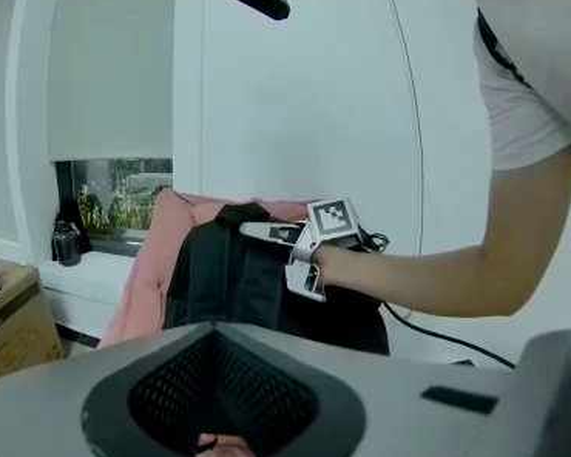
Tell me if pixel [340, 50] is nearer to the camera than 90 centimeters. Yes
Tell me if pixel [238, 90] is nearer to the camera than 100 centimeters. Yes
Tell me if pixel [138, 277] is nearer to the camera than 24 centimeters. No
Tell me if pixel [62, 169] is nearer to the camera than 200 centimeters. Yes
